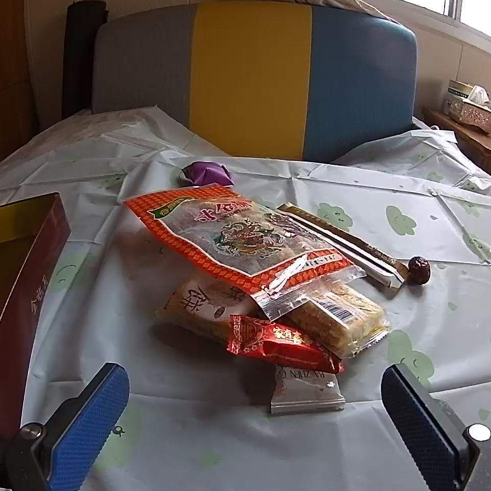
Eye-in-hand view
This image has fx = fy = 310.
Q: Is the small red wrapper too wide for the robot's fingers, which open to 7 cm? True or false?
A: False.
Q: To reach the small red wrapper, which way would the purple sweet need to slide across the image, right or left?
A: Right.
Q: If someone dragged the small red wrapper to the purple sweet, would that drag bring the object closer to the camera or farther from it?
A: Farther.
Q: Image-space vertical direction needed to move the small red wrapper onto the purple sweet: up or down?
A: Up.
